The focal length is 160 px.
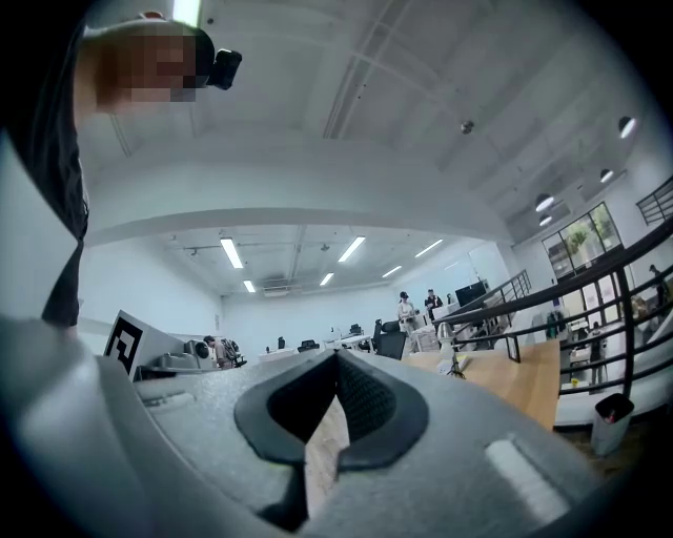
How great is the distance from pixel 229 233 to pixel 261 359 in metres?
3.098

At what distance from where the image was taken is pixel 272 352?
149.92 inches

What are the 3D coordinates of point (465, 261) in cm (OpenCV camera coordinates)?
(424.8, -27.6, 451.8)

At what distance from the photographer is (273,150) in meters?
1.344

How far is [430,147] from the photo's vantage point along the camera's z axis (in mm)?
2219

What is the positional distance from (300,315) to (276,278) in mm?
1679

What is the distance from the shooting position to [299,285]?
6.024 metres

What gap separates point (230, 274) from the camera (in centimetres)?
450.0

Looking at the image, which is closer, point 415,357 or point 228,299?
point 415,357

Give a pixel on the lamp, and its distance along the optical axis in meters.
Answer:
(451,355), 0.442 meters

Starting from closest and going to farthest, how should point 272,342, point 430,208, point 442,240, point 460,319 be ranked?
point 460,319 → point 430,208 → point 442,240 → point 272,342

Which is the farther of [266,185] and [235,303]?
[235,303]

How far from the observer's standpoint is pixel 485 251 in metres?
3.928

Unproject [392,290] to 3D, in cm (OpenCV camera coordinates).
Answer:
(239.5, 95.0, 683.7)

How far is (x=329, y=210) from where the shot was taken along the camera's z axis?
4.273 feet

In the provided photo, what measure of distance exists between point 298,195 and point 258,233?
2383 mm

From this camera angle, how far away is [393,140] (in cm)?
204.5

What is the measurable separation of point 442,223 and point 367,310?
5.174 meters
